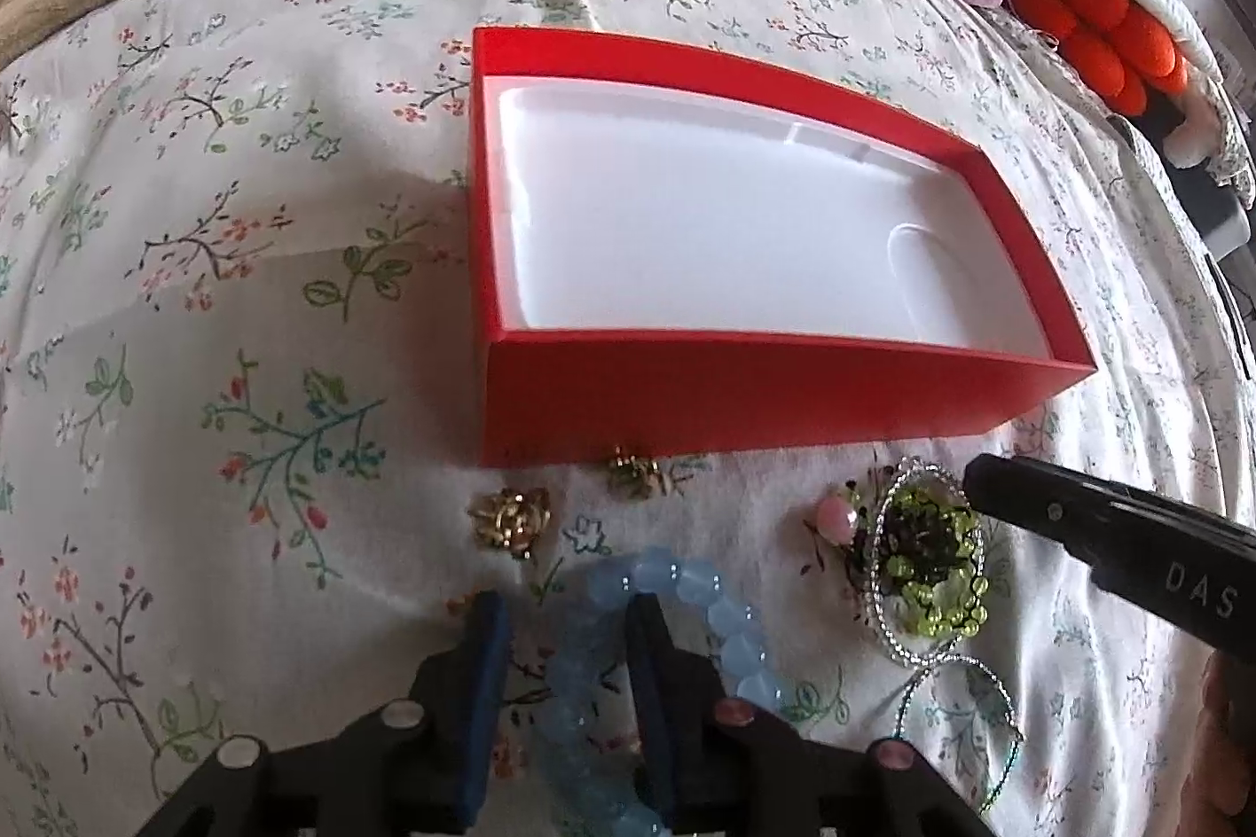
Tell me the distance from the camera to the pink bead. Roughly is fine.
0.13 m

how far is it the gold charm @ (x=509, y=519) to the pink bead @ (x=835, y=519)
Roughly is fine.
0.09 m

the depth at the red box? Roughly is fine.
0.09 m

